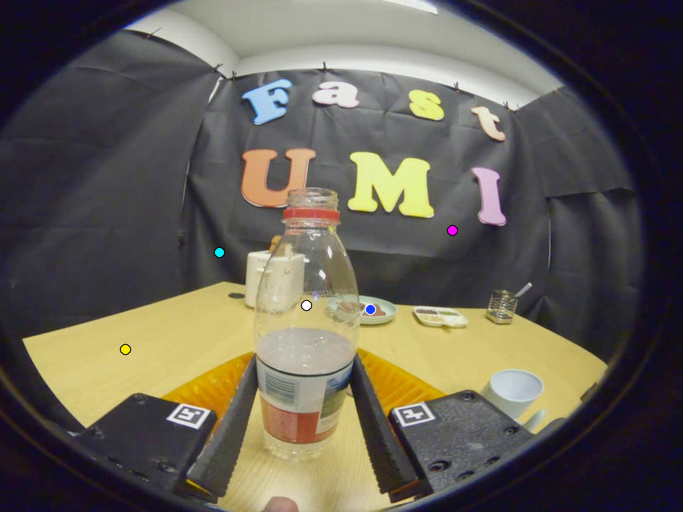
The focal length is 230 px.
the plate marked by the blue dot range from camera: 0.618 m.
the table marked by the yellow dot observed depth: 0.230 m.
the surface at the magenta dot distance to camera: 0.868 m.
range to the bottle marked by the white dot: 0.102 m.
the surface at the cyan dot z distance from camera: 0.816 m.
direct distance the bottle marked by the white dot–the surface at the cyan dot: 0.848 m.
